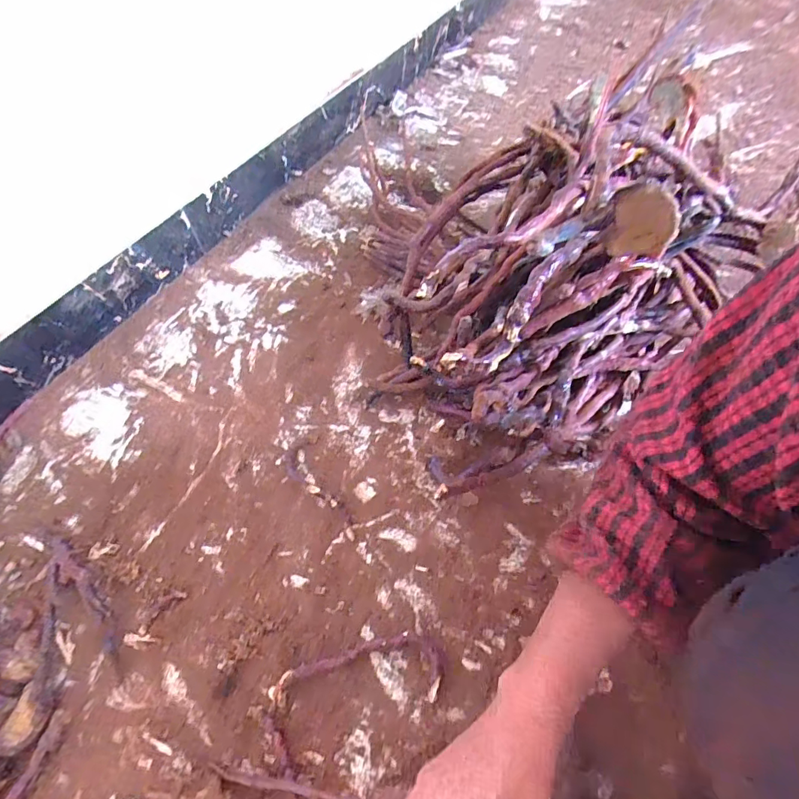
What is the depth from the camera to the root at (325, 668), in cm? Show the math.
Edge pixels: (271, 736), (437, 644)
True size parallel to the image plane ~ 17.9 cm
Size in the image = sqrt((437 - 271)**2 + (736 - 644)**2) = 190 px
Focal length ~ 450 px
Depth = focal length * true size / size in the image = 450 * 17.9 / 190 = 42.4 cm
